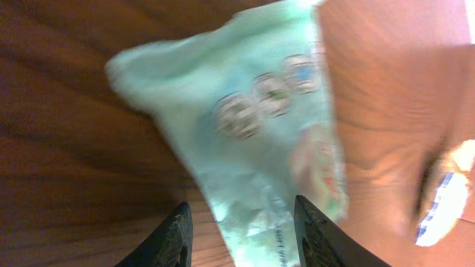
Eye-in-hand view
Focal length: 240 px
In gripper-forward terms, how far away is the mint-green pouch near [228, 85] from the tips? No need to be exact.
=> About 1 inch
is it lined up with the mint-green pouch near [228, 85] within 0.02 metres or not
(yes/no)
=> No
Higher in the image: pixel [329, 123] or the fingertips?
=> Pixel [329, 123]
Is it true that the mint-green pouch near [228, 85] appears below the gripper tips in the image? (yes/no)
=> No
